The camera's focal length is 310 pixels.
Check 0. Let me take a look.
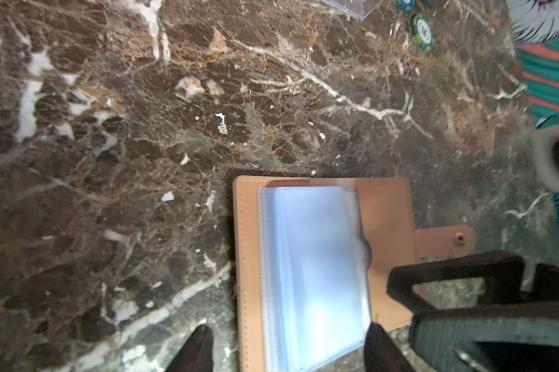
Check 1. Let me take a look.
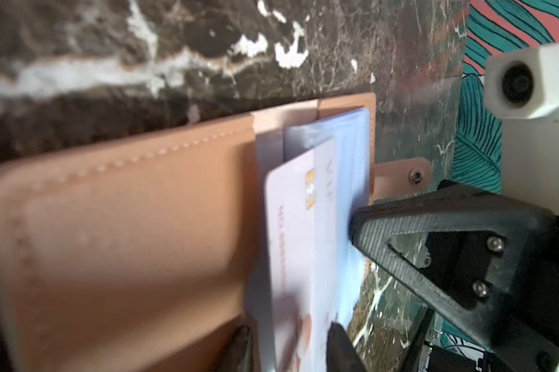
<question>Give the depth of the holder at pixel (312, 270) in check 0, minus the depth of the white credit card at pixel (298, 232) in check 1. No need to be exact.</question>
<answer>0.09m</answer>
